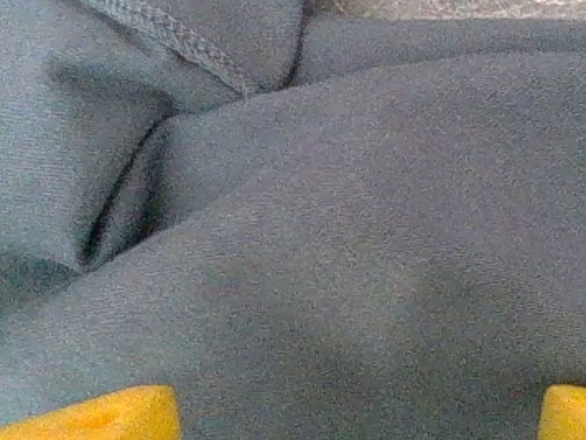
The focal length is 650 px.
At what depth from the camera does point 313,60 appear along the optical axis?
0.132 m

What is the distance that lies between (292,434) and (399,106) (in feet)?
0.187

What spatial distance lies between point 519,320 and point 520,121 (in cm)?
3.2

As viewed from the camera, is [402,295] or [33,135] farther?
[33,135]

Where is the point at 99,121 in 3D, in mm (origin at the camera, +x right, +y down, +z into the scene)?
(-36, -19, 125)

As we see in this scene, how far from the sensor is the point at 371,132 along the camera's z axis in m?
0.105

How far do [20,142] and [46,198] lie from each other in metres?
0.012

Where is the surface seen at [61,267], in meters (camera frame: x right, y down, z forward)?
(-0.044, 0.009, 0.128)

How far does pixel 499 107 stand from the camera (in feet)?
0.331

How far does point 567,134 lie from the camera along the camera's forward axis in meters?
0.099

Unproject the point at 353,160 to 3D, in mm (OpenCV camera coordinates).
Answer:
(10, -10, 105)

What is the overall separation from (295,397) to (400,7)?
0.089 meters

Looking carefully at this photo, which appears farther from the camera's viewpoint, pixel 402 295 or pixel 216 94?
pixel 216 94

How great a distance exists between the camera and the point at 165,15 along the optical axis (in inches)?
4.91

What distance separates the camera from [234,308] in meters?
0.110

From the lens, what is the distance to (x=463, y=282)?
0.100 m

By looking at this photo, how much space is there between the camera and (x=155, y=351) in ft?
0.375

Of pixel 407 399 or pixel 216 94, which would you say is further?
pixel 216 94

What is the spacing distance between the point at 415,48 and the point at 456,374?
0.064m

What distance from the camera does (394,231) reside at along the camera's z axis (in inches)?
4.02

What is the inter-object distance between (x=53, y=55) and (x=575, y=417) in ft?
0.351
